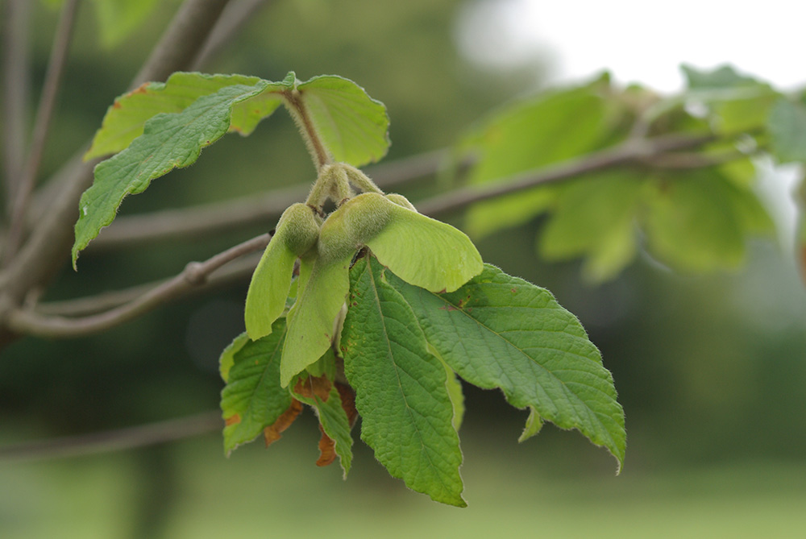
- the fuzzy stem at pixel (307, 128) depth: 21.8 cm
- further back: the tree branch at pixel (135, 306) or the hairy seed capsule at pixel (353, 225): the tree branch
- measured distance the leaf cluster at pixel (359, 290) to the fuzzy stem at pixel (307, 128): 4.8 cm
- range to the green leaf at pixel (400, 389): 18.9 cm
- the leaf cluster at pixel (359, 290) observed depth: 19.1 cm
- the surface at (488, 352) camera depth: 18.7 cm
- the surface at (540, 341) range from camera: 18.9 cm
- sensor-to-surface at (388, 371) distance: 19.0 cm
